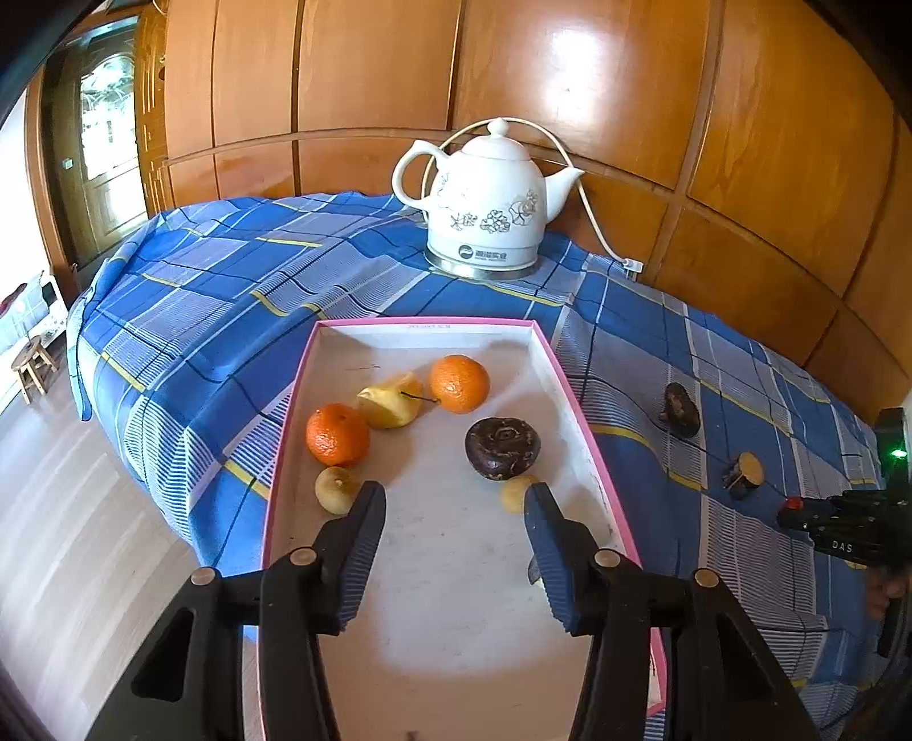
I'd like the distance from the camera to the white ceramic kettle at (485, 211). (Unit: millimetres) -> ~347 millimetres
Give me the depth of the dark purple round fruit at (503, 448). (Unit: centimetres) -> ~20.2 centimetres
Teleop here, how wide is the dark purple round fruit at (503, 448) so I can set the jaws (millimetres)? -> ~46 millimetres
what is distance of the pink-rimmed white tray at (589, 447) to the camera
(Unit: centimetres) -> ~20.5 centimetres
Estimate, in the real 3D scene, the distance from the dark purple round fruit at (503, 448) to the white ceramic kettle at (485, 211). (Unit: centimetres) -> ~27.6 centimetres
